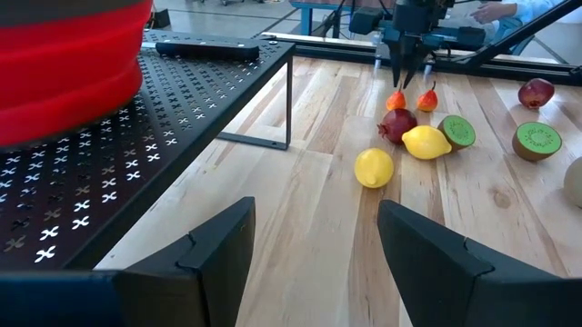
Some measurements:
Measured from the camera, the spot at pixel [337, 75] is six hundred eleven millimetres away.
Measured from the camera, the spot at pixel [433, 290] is seventy-three millimetres away.
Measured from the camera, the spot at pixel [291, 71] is three hundred forty-four millimetres away.
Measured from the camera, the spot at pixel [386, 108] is four hundred ninety-eight millimetres away.
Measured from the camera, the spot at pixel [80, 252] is one hundred thirteen millimetres away.
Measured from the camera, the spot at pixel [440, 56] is six hundred fifty-one millimetres away.
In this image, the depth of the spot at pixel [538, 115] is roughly four hundred ninety-three millimetres.
